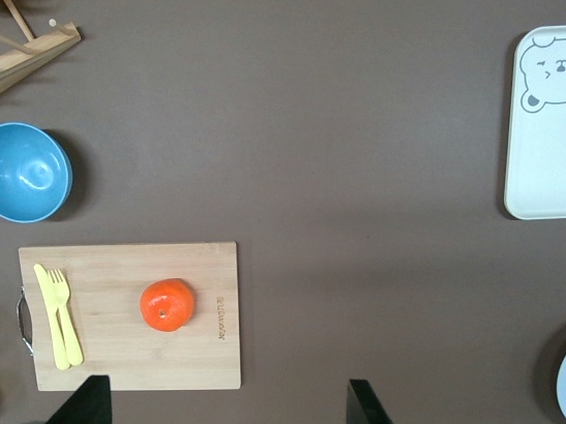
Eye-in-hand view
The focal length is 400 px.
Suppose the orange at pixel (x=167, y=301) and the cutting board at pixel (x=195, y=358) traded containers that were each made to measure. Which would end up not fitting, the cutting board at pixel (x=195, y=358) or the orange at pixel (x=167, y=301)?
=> the cutting board
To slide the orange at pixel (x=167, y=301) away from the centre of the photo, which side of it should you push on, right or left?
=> right
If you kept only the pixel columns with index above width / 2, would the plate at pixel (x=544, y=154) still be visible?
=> yes
